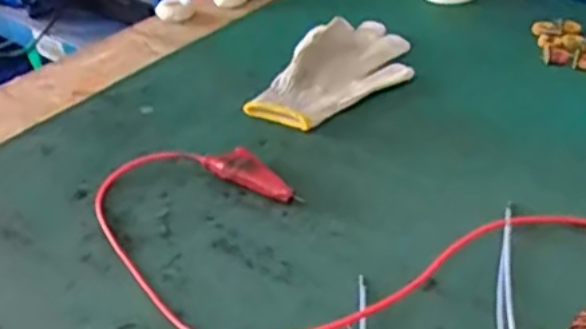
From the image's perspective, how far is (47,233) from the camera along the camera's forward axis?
0.629 meters

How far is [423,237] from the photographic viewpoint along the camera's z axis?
0.584 metres

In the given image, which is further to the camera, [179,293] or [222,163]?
[222,163]

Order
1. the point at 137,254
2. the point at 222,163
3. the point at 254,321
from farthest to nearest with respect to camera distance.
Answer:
the point at 222,163 → the point at 137,254 → the point at 254,321

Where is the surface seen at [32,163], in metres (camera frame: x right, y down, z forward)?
(-0.241, -0.001, 0.722)

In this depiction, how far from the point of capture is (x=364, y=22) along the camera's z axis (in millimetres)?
857

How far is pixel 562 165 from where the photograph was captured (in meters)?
0.645

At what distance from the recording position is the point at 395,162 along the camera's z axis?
0.669 meters

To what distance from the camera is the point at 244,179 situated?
64.2 cm

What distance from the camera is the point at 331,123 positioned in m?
0.723

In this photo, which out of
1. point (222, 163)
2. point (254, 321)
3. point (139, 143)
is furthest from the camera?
point (139, 143)

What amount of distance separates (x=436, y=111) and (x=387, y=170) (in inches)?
3.85

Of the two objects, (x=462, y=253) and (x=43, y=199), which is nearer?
(x=462, y=253)

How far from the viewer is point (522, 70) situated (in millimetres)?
761

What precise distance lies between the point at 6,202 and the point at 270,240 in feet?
0.807

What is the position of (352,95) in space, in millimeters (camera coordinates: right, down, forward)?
(58, -67, 755)

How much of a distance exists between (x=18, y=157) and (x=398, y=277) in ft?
1.284

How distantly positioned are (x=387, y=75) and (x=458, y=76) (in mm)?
70

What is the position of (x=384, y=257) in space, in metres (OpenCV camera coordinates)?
(0.068, 0.069, 0.568)

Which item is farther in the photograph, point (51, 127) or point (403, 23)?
point (403, 23)

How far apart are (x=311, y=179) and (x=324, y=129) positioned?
0.079m

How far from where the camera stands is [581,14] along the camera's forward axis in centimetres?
86.1

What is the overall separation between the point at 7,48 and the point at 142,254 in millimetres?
1199
